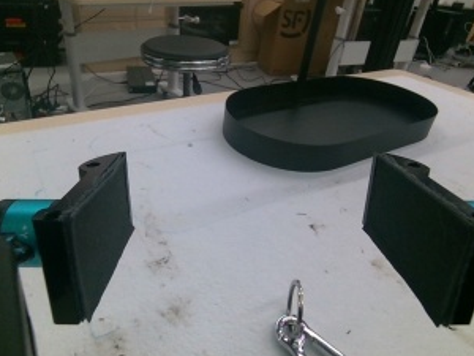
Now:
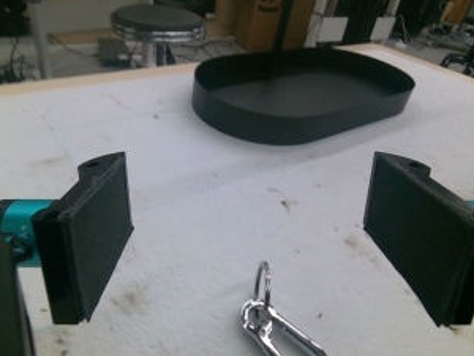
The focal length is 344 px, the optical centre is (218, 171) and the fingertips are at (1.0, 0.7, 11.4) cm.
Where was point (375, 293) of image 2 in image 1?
[401, 312]
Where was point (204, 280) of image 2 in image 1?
[241, 296]
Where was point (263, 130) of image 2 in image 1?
[289, 157]
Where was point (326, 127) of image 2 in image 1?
[350, 154]
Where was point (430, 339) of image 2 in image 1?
out of view
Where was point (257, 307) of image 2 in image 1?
[290, 322]
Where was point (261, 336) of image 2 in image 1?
[295, 348]
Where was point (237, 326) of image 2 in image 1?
[272, 339]
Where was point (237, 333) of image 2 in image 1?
[273, 345]
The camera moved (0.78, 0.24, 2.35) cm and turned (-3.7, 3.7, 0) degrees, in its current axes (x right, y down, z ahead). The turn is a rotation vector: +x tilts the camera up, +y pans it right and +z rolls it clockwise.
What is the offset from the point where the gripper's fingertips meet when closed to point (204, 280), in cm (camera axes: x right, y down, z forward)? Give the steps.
Match in image 1: (241, 296)
Lens distortion: small
Corrected for the turn = (241, 296) rotated by (3.7, -3.7, 0) degrees = (218, 271)
Parallax in x = 218 - 204 = 14 px
Pixels from centre = 218 - 218 = 0 px
Depth = (focal length * move right - pixels from centre * move ahead) / parallax = (344 * 0.78 - 0 * 2.35) / 14 = (268.32 - 0) / 14 = 268.32 / 14 = 19.2 cm
Right of the camera = (x - centre x) * depth / focal length = (204 - 218) * 19.2 / 344 = -0.8 cm
Down from the camera = (y - centre y) * depth / focal length = (280 - 171) * 19.2 / 344 = 6.1 cm
Offset = (right, down, depth) - fingertips = (-0.8, 6.1, 19.2) - (1.0, 0.7, 11.4) = (-1.8, 5.4, 7.8) cm
Between the fingers? no
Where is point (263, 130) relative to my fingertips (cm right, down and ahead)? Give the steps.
Match in image 1: (289, 157)
Lens distortion: small
Corrected for the turn = (289, 157) rotated by (3.7, -3.7, 0) degrees = (266, 135)
Parallax in y = 135 - 130 = 5 px, too small to triangulate
Estimated depth: about 30.4 cm
Right of the camera = (x - centre x) * depth / focal length = (263 - 218) * 30.4 / 344 = 4.0 cm
Down from the camera = (y - centre y) * depth / focal length = (130 - 171) * 30.4 / 344 = -3.6 cm
Offset = (right, down, depth) - fingertips = (4.0, -3.6, 30.4) - (1.0, 0.7, 11.4) = (3.0, -4.3, 19.0) cm
Between the fingers? no
